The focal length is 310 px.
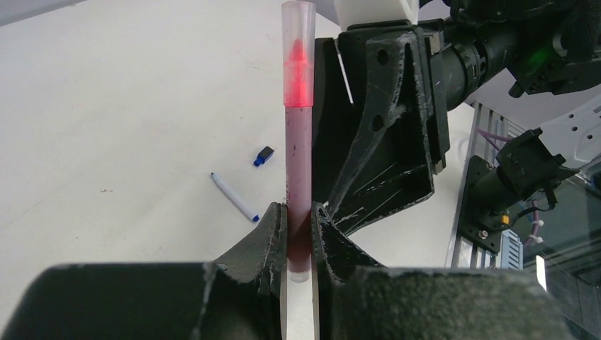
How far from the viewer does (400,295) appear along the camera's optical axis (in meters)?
0.033

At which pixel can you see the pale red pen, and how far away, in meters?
(298, 156), 0.127 meters

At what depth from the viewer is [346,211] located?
0.590ft

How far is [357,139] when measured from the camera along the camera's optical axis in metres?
0.169

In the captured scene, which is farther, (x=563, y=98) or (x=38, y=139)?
(x=563, y=98)

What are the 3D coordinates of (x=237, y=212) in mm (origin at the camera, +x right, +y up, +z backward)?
(-81, -48, -376)

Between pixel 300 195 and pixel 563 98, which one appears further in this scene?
pixel 563 98

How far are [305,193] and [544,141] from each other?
0.433 meters

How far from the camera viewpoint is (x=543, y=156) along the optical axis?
411 millimetres

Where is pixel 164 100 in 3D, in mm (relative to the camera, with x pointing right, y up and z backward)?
(-199, 103, -435)

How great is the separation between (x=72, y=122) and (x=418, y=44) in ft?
1.338

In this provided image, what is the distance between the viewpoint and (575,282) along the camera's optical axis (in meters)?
0.512

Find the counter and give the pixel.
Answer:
(106, 106)

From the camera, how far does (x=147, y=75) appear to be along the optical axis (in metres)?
0.452

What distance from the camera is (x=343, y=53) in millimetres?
189

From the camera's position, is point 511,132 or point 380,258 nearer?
point 380,258

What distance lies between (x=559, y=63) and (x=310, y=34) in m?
0.190

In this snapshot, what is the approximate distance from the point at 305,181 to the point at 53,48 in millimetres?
495

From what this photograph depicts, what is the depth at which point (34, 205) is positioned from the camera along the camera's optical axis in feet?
1.016
